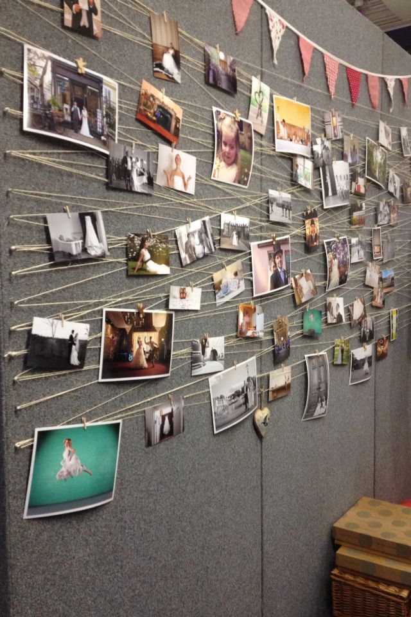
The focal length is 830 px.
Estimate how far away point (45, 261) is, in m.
2.06
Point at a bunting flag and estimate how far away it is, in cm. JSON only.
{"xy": [275, 31], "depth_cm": 273.8}
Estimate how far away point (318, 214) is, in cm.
305.0
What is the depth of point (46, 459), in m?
2.06
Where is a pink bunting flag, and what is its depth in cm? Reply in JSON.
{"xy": [306, 54], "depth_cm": 291.0}
